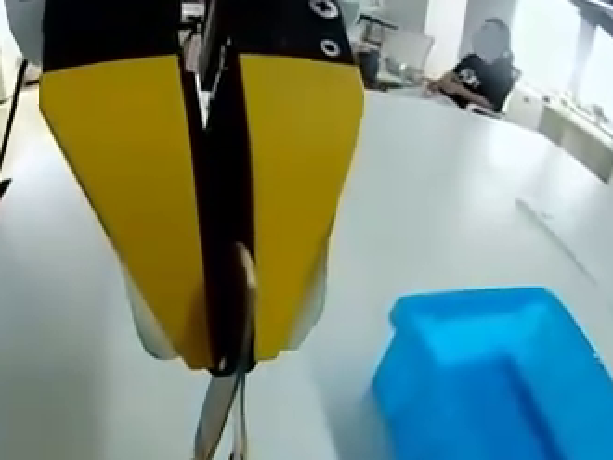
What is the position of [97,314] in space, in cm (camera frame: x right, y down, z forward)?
(-11.3, 4.4, 18.9)

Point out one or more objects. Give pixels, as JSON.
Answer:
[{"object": "tweezers", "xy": [225, 421]}]

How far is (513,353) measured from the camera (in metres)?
0.213

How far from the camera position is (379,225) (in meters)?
0.323

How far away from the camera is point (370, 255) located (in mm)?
283

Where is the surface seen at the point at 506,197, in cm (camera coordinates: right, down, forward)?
(25.6, -5.1, 45.6)

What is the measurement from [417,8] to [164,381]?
4436 mm

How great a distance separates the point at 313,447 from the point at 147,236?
0.141m

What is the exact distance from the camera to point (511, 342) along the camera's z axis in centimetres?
21.1

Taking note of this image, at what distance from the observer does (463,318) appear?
0.589 feet

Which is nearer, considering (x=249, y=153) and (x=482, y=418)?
(x=249, y=153)

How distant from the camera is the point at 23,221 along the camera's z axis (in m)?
0.248

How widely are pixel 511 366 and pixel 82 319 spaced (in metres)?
0.255

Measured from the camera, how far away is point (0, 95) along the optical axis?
298.3cm

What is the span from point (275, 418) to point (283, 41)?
153mm

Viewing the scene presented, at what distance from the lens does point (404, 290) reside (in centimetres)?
25.7

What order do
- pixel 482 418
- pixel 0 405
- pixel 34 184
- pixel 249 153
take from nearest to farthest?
pixel 249 153
pixel 0 405
pixel 482 418
pixel 34 184

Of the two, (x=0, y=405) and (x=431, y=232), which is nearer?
(x=0, y=405)
